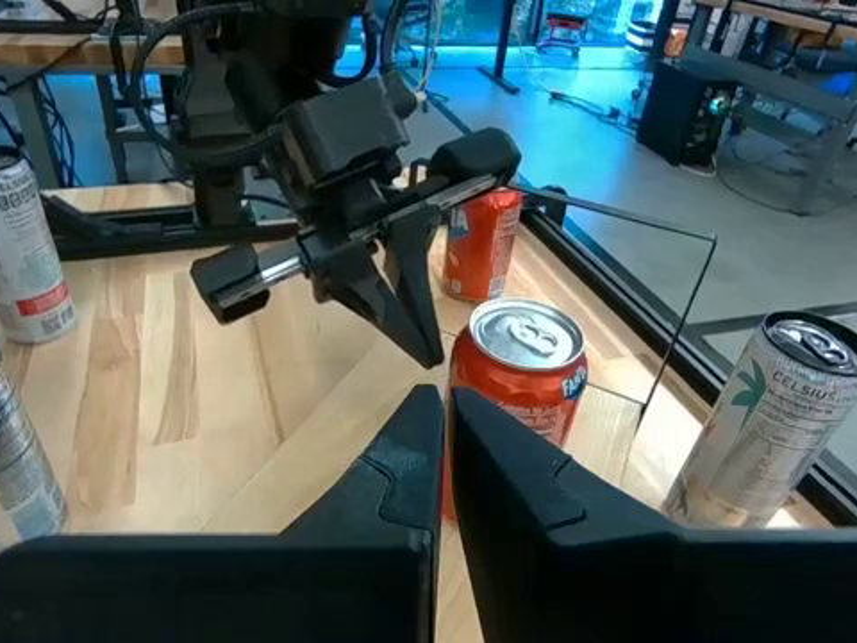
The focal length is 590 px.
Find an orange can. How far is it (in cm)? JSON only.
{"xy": [484, 220], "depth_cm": 53.4}
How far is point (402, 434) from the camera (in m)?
0.08
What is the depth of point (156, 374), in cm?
47.7
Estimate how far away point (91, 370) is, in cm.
47.6
